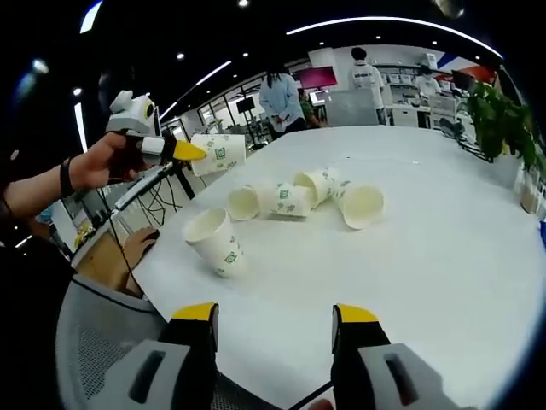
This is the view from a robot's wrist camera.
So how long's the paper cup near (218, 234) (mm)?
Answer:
Maybe 107 millimeters.
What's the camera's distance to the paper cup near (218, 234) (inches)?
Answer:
The depth is 8.6 inches.
